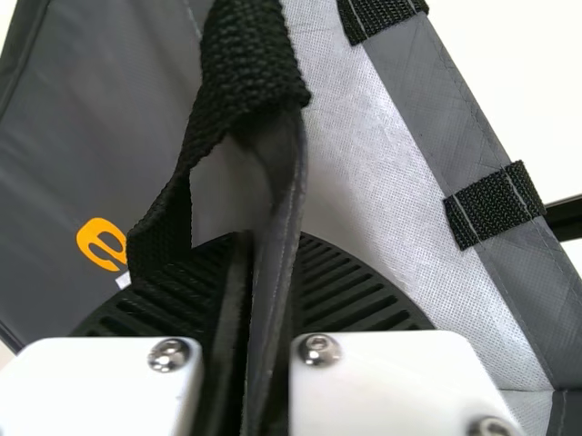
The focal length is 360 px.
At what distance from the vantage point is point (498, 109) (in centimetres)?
39.5

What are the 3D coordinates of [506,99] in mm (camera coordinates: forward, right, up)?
(385, 234, 129)

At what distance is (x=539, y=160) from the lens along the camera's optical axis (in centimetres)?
37.5

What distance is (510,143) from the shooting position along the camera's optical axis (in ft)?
1.294

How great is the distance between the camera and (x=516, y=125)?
0.384m

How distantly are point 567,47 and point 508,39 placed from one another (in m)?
0.055

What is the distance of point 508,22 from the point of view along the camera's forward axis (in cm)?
36.2

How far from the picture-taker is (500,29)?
0.370 meters

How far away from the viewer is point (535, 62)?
0.355 m

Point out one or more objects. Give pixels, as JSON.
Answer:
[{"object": "yellow letter", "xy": [102, 243]}]

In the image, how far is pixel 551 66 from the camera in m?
0.346

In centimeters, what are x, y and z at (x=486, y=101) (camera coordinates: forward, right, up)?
(40.2, 22.1, 13.2)
